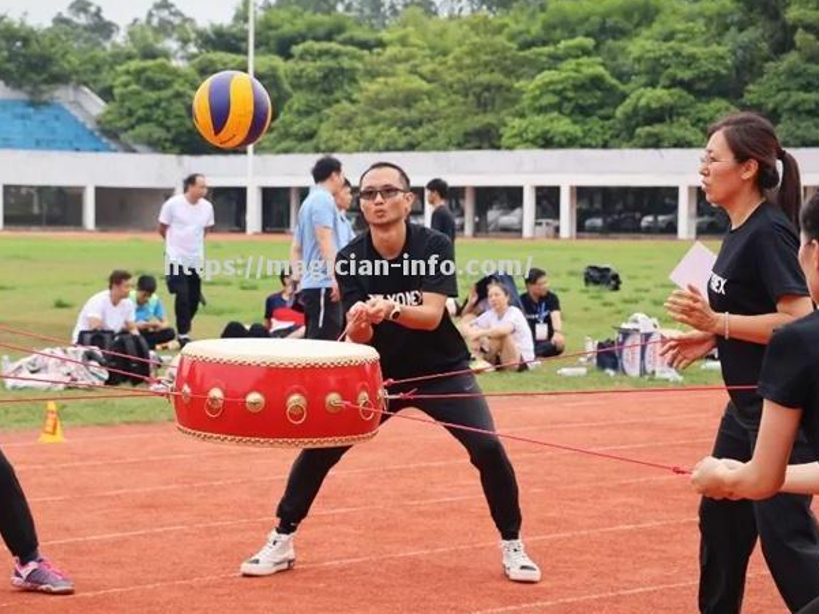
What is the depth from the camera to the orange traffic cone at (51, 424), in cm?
1165.6
